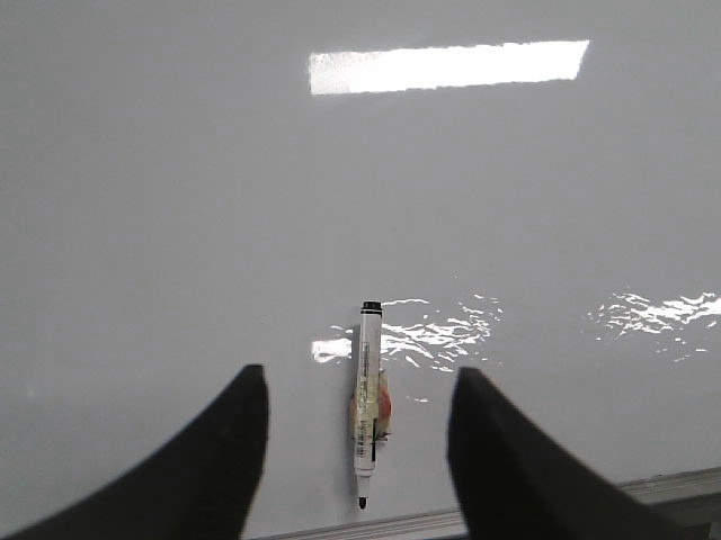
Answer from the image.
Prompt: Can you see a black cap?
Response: yes

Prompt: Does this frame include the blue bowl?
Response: no

